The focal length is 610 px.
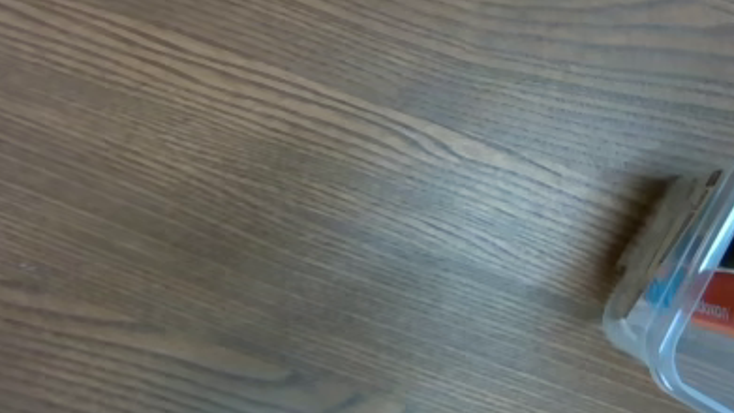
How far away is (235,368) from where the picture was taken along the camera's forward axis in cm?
35.0

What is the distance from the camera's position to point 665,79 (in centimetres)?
35.5

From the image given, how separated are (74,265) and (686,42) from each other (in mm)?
379

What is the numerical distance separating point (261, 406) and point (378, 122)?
0.176 meters

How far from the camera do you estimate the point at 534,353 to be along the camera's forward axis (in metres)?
0.349

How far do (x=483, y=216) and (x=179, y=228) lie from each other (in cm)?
17.4

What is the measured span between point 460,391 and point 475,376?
0.49 inches

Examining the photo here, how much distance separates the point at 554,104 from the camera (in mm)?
355

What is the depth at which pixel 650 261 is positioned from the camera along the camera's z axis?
316 mm

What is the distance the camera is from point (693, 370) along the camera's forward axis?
348mm

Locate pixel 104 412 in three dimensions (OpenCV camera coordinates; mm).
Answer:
(-149, 117, 350)

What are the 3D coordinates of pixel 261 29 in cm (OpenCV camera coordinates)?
(-5.9, -10.0, 35.8)

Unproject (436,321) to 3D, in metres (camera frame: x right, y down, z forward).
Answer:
(0.041, 0.067, 0.350)

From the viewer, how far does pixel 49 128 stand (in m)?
0.357

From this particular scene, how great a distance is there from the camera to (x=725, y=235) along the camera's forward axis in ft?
0.772

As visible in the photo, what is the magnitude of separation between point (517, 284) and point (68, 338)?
0.258 m

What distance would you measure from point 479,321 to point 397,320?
0.048 m

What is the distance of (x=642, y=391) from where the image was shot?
348 mm
